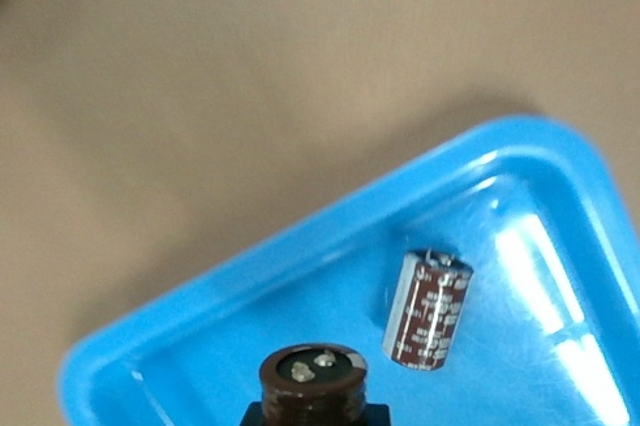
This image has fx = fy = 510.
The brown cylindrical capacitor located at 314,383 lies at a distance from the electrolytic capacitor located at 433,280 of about 3.4 inches.
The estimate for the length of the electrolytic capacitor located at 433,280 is 2.0 inches.
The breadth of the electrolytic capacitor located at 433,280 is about 1.1 inches.
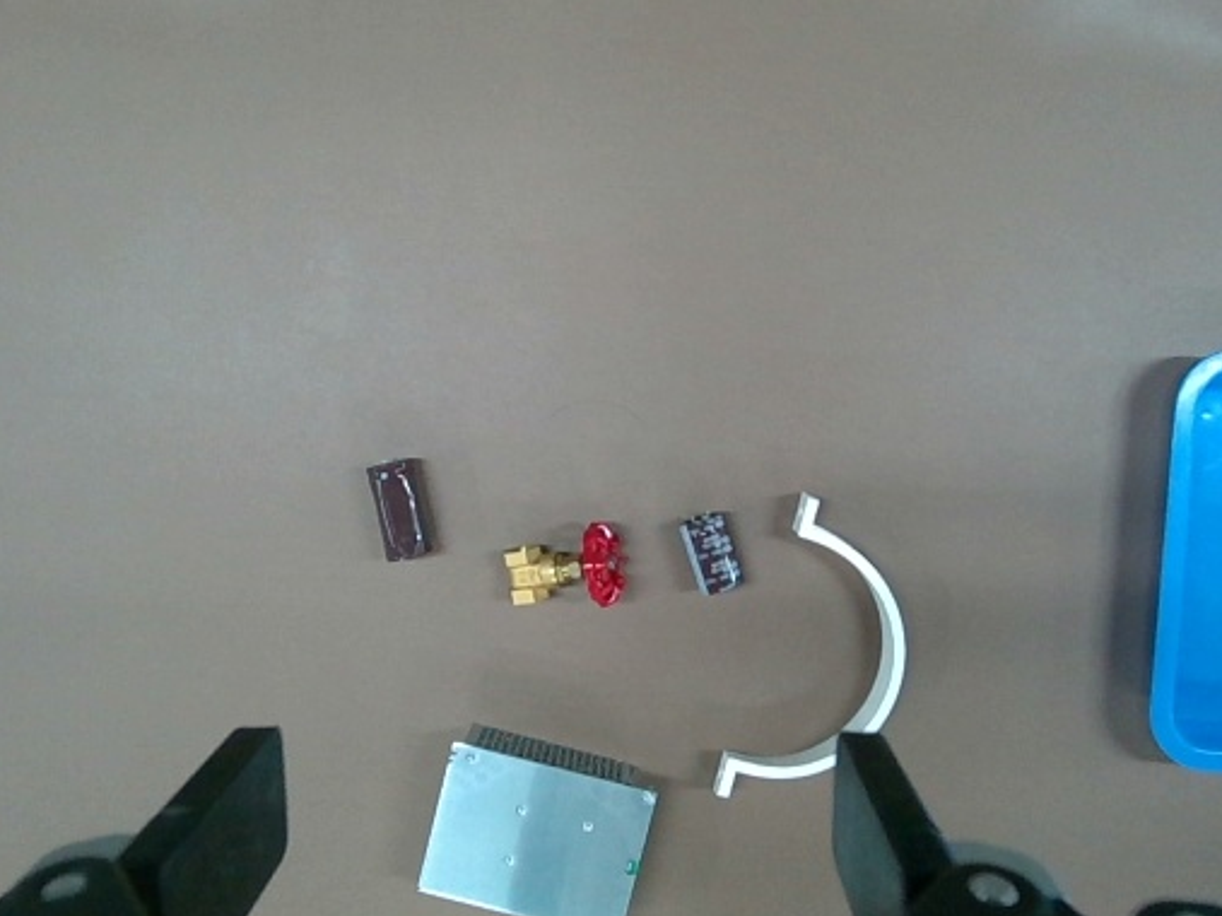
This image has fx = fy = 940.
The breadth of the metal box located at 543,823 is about 5.1 inches.
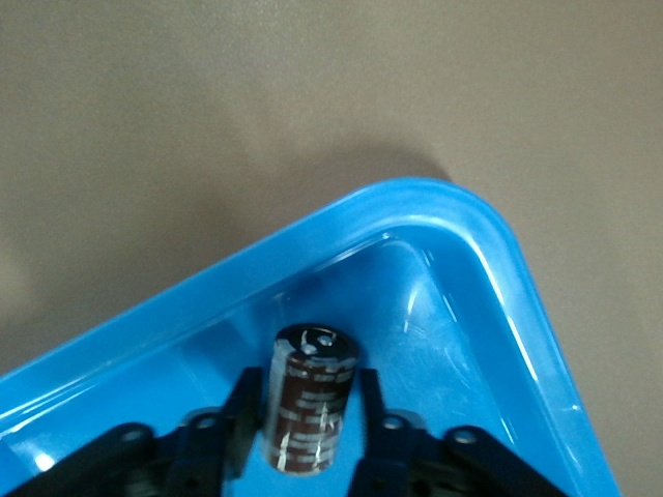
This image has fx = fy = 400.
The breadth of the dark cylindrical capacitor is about 1.0 inches.
